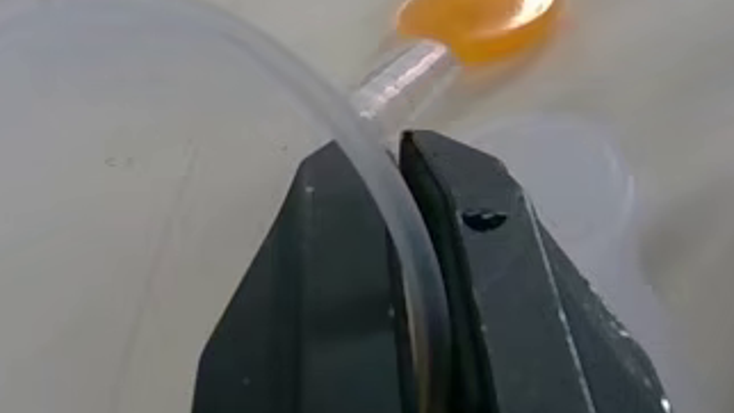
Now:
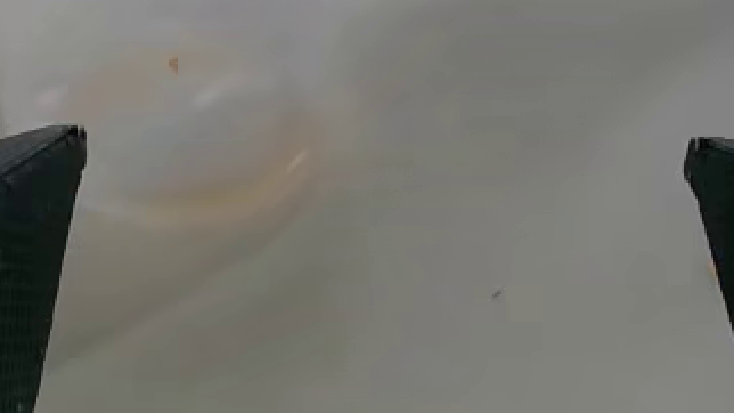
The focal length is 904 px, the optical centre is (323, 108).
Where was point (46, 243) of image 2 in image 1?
on the gripper
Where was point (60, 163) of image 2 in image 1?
on the gripper
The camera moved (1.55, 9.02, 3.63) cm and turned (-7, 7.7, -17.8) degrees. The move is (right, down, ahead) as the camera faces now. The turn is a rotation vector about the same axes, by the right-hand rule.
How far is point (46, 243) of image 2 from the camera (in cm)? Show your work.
In image 1: it moves with the camera, so can't triangulate
Estimated depth: about 9.1 cm
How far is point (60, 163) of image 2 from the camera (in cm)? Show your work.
In image 1: it moves with the camera, so can't triangulate
Estimated depth: about 9.6 cm
